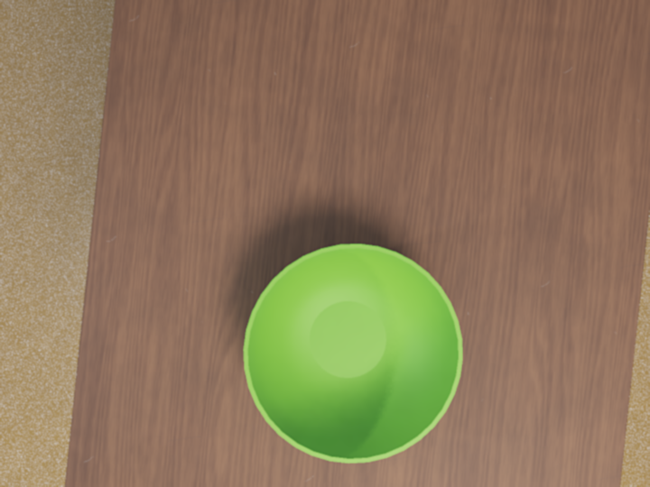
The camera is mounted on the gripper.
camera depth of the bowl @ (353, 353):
47 cm
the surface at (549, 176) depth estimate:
48 cm
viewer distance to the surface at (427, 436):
48 cm
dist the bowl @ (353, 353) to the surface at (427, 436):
10 cm
